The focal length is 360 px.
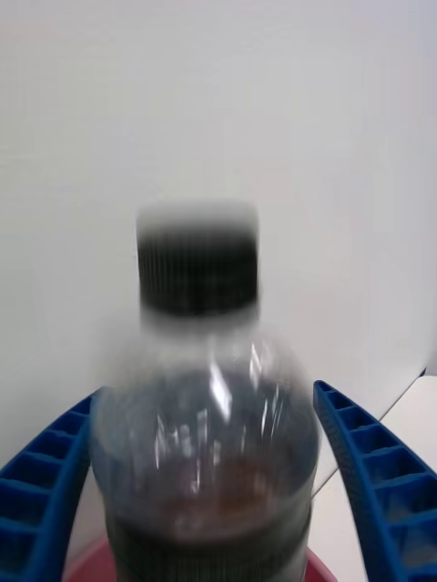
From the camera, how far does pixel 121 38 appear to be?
0.440 feet

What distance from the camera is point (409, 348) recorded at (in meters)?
0.503

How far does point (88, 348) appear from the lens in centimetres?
16.2

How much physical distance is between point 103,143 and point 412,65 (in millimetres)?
277

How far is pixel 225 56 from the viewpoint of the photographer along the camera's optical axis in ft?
0.546

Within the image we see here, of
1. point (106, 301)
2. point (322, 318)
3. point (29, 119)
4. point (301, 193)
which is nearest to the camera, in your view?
point (29, 119)

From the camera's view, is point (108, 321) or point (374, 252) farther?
point (374, 252)

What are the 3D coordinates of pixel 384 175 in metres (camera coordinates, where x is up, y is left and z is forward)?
(0.101, -0.144, 0.305)

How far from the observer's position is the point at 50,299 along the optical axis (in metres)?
0.144

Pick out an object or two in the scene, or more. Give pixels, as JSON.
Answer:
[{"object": "bottle", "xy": [205, 409]}]

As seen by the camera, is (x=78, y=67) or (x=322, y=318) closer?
(x=78, y=67)

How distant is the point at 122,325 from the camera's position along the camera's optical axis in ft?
0.561

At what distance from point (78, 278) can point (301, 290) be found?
6.75 inches

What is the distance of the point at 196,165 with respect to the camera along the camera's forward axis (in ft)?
0.569

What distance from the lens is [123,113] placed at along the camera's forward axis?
0.143m

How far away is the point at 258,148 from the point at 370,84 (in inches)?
4.91

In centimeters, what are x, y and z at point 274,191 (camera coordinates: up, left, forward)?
(6.2, -3.5, 21.6)

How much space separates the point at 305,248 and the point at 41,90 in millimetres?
187
